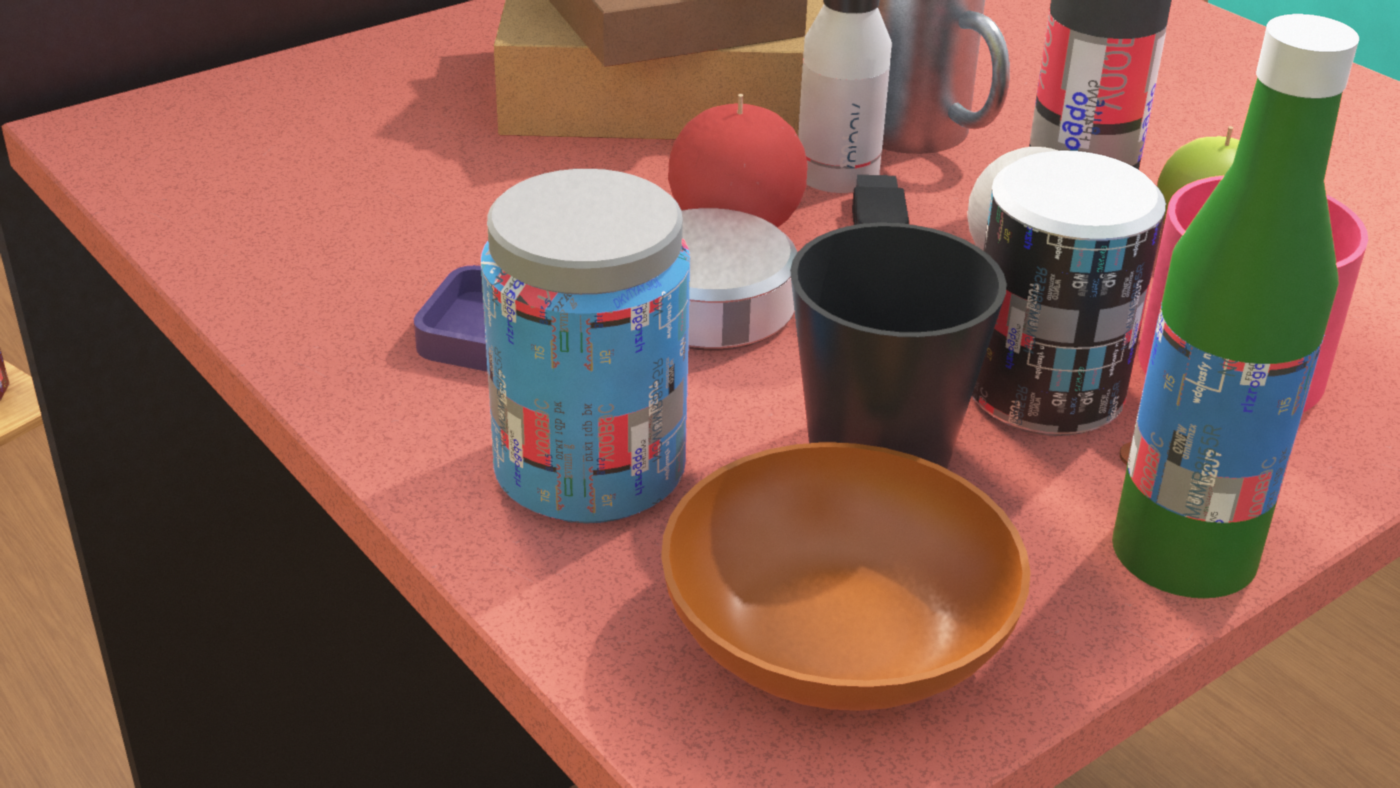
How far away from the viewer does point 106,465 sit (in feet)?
3.880

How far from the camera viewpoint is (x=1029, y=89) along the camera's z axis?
1071 millimetres

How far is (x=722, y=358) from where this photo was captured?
32.38 inches

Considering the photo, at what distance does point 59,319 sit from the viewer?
3.630 ft

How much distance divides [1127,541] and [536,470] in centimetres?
24.3

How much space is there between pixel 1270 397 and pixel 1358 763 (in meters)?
1.272

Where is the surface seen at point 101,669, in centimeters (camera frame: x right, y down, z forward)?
(-63.8, 29.3, 182.5)

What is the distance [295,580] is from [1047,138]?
72.4cm

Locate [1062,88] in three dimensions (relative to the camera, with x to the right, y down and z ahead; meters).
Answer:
(0.187, -0.157, 0.882)

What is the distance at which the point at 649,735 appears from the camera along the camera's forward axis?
62.4 centimetres

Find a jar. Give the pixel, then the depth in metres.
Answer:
(587, 343), 0.660 metres

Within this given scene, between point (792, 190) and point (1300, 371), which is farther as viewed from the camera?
point (792, 190)

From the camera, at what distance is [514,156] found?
984 millimetres

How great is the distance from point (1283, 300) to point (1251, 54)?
566 millimetres

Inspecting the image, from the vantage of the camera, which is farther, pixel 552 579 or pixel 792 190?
pixel 792 190

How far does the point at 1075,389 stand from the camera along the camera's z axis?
75.8 centimetres

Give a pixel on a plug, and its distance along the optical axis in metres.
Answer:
(879, 200), 0.918 metres

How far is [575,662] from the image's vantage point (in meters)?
0.654

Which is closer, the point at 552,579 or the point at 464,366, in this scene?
the point at 552,579
